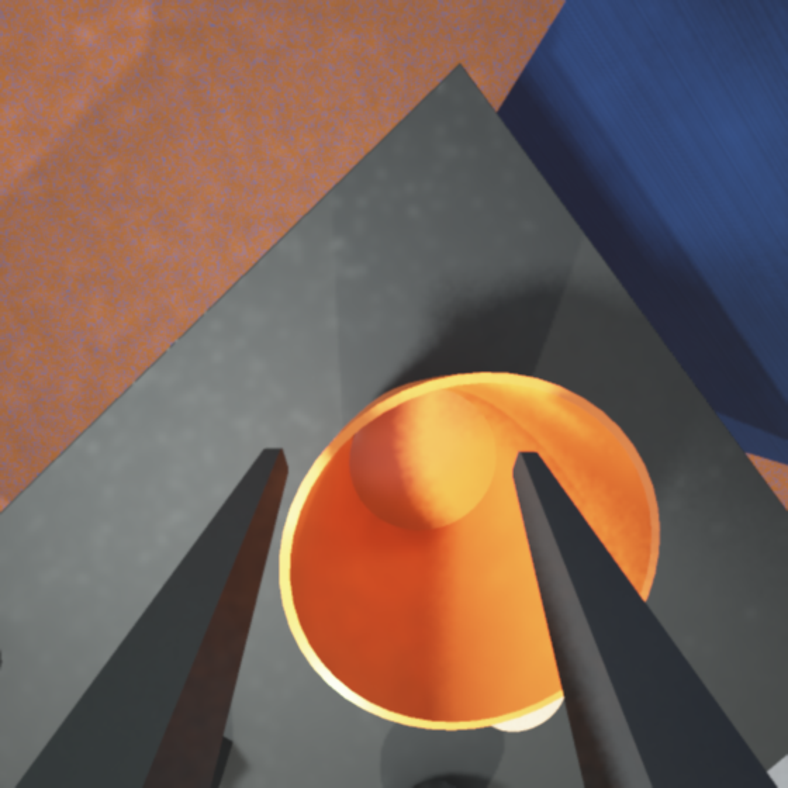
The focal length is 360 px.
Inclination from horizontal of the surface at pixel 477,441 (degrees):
0
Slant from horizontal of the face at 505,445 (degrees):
80
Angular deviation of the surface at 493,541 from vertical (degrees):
10
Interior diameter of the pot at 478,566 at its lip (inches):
6.6
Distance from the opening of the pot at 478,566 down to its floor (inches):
5.4
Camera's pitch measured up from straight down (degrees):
11
